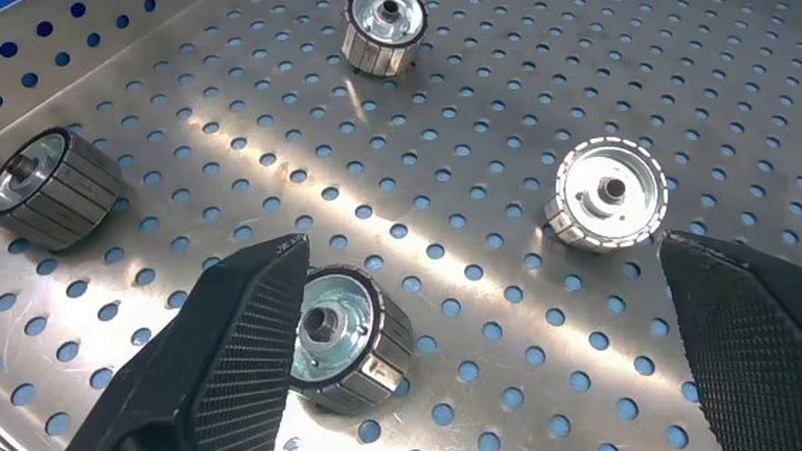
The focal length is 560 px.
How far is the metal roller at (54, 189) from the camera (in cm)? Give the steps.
Actual size ≈ 3.8 cm
Edge pixels: (23, 236), (86, 142)
Size in pixels = √((86 − 23)² + (236 − 142)²) = 113 px
Depth = focal length × actual size / size in pixels = 560 × 3.8 / 113 = 18.8 cm
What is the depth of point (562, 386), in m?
0.19
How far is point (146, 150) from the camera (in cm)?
23.4
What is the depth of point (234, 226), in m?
0.22
